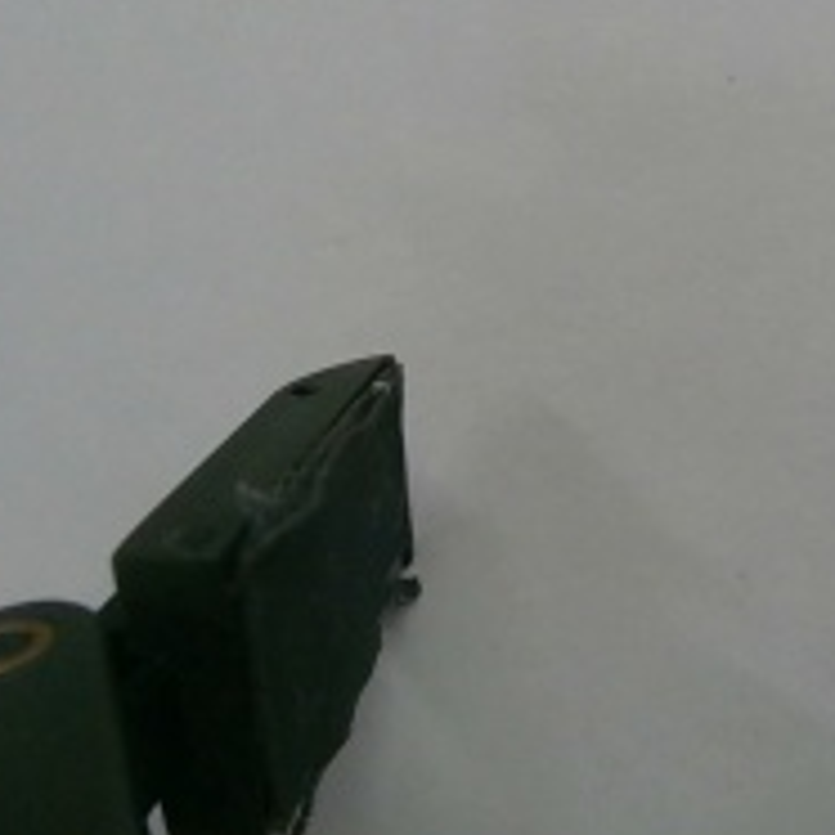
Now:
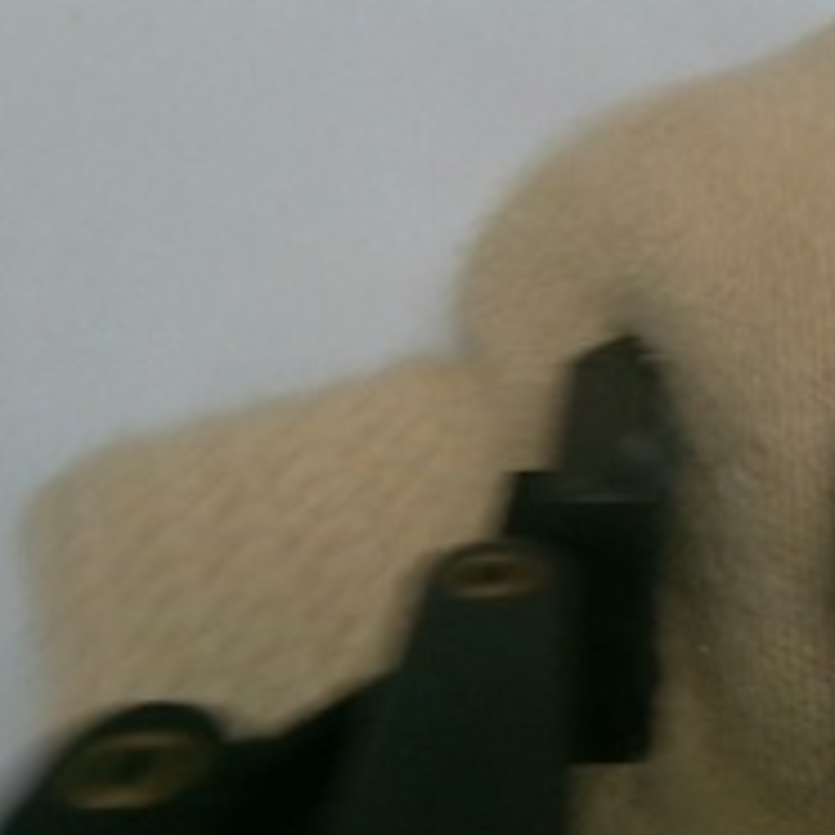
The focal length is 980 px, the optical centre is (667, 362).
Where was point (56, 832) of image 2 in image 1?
on the gripper
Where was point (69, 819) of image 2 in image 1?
on the gripper
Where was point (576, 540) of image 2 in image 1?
on the gripper
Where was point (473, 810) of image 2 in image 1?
on the gripper
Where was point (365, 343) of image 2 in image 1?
out of view
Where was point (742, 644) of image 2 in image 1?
out of view
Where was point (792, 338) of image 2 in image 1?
out of view
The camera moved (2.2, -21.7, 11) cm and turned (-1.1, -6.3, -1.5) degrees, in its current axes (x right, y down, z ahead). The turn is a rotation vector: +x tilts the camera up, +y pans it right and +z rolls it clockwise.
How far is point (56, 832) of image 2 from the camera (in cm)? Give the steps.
Match in image 1: it moves with the camera, so can't triangulate
Depth by eye ≈ 5.2 cm
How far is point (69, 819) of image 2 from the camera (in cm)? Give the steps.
Match in image 1: it moves with the camera, so can't triangulate
Depth by eye ≈ 5.2 cm
